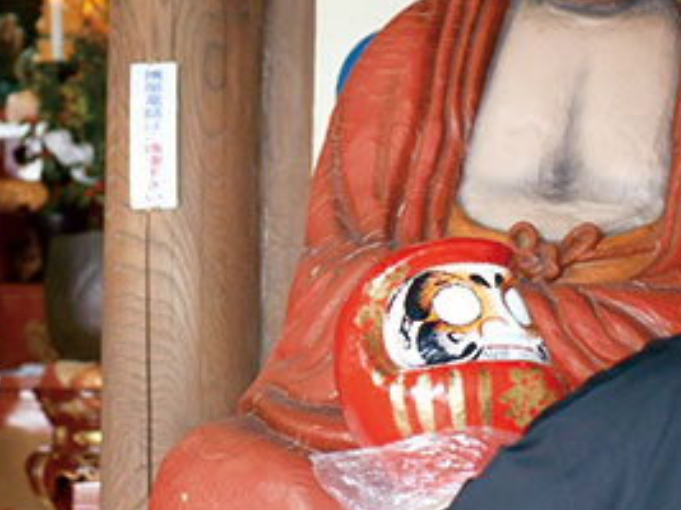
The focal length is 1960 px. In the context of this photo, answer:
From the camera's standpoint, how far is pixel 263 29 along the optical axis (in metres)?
3.99

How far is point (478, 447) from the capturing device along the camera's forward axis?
238 centimetres

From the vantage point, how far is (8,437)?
577cm

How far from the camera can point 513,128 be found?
350cm

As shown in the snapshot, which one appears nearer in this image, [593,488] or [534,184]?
[593,488]

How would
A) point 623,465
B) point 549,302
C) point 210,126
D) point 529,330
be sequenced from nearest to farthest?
point 623,465 < point 529,330 < point 549,302 < point 210,126

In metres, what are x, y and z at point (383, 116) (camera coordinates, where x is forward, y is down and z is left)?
(3.52, -0.25, -0.08)

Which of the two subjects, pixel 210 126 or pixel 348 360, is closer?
pixel 348 360

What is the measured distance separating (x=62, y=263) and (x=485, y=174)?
8.06ft

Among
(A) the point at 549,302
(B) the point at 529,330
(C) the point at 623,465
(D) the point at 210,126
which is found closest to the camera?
(C) the point at 623,465

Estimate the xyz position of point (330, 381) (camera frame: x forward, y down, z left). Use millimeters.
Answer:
(3218, 207, 17)

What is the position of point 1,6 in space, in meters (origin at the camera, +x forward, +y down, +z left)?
(7.69, -0.99, 1.34)

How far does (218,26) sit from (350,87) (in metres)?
0.38

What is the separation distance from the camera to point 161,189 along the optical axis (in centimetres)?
378

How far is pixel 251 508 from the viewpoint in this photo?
3030 mm

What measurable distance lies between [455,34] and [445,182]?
0.28 metres

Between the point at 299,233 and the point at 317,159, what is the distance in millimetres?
213

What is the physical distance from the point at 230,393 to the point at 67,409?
1696mm

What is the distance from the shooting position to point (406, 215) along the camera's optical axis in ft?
11.3

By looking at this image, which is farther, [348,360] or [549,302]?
[549,302]

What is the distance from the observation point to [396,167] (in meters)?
3.48

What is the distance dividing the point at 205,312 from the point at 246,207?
237 millimetres

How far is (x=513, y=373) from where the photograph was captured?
2.41 m
